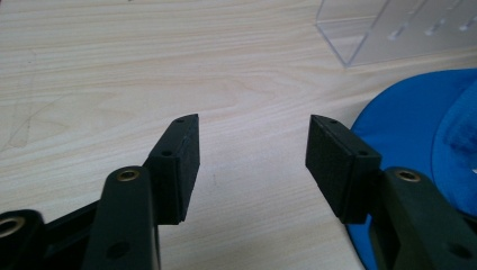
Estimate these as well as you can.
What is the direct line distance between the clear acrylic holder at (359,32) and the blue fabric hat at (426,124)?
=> 12.7 cm
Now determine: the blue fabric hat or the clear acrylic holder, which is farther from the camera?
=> The clear acrylic holder
